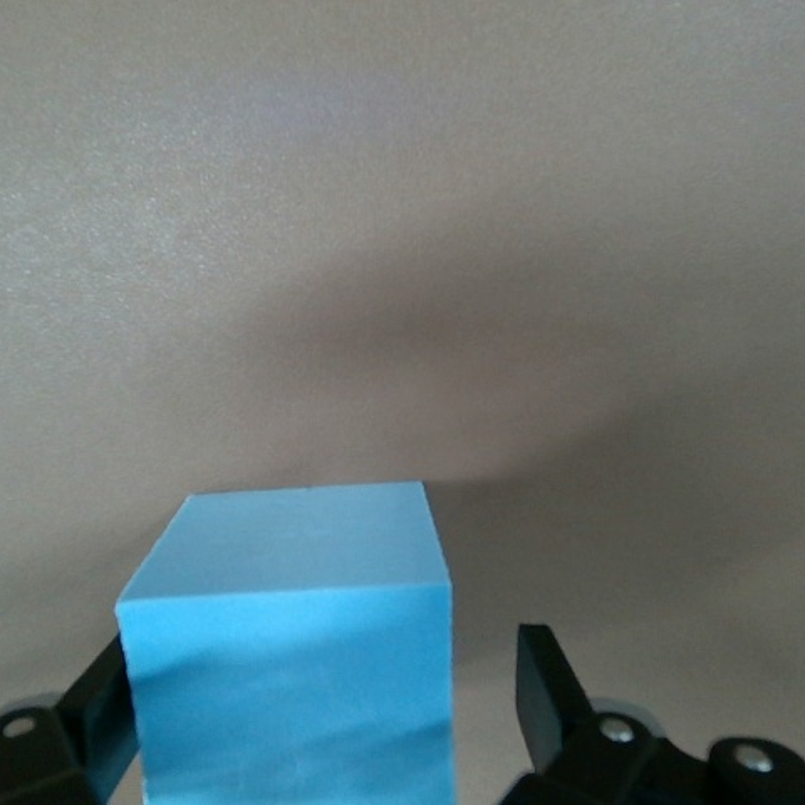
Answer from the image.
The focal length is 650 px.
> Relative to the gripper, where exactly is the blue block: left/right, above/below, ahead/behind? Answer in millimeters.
Left 8 mm, up 27 mm, back 42 mm.
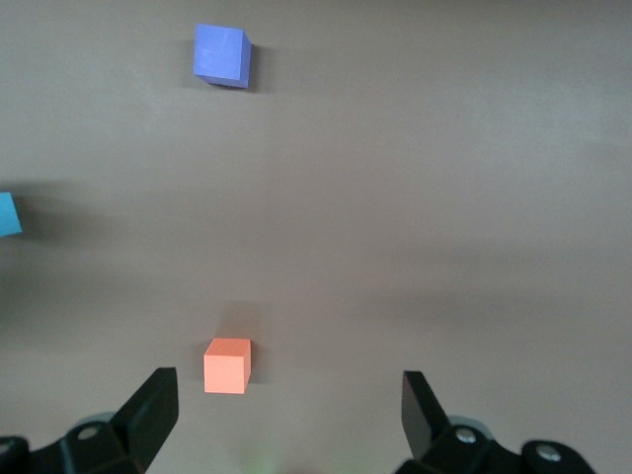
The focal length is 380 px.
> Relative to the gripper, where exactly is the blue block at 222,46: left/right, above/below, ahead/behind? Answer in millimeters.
Left 106 mm, up 263 mm, forward 347 mm.
